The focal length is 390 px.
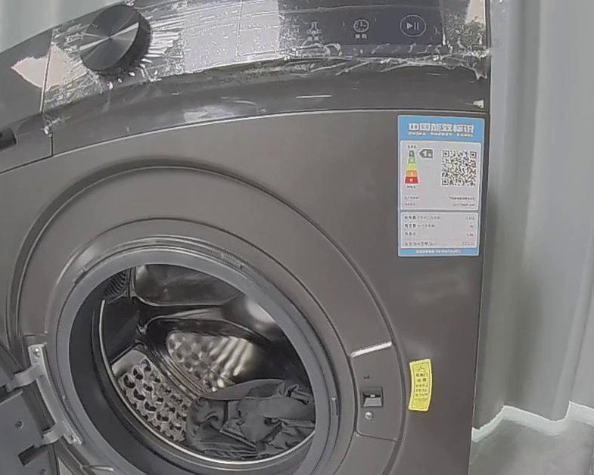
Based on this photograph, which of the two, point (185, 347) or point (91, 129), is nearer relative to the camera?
point (91, 129)

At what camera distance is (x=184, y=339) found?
28.39 inches

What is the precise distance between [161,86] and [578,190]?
850 millimetres

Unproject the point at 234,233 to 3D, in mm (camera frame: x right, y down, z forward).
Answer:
(-53, -4, 352)

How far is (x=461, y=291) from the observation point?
30.4 cm

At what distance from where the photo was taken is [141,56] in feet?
1.06

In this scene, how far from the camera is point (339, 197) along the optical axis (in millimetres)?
314

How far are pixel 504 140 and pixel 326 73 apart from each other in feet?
2.00

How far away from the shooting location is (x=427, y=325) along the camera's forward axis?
1.033 ft

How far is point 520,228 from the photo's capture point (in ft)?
2.76

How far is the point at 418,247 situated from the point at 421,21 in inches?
6.75

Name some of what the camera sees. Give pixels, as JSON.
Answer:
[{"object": "drum", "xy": [149, 377]}]

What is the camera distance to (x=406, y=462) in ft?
1.12

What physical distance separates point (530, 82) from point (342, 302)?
76.0 centimetres

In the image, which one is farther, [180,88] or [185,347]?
[185,347]

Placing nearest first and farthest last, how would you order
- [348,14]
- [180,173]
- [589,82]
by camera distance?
[348,14] → [180,173] → [589,82]

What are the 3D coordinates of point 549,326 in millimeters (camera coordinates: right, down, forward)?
(627, 201, 836)

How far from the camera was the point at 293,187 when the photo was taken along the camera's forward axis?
321 mm
